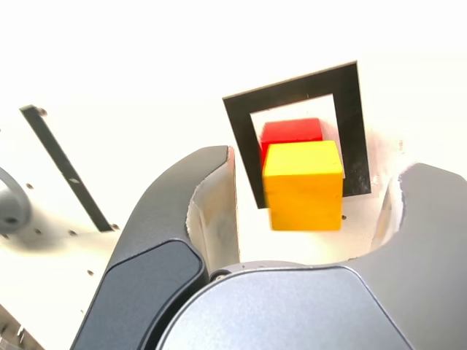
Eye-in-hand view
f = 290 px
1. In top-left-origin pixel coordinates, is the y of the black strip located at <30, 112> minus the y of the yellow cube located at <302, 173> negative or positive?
negative
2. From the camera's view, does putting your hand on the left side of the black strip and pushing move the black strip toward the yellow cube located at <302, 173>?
yes
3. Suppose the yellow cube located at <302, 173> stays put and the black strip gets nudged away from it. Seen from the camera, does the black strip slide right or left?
left
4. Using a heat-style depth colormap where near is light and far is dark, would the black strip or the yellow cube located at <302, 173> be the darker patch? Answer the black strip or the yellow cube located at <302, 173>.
the black strip
